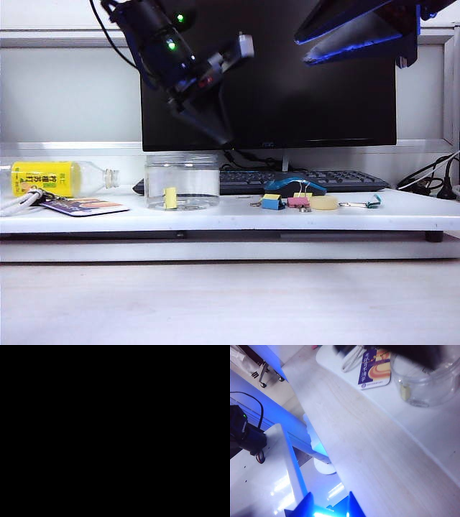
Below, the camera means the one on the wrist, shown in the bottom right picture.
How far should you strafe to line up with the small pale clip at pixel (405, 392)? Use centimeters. 10.7 centimeters right.
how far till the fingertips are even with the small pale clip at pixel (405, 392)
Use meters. 0.223 meters.
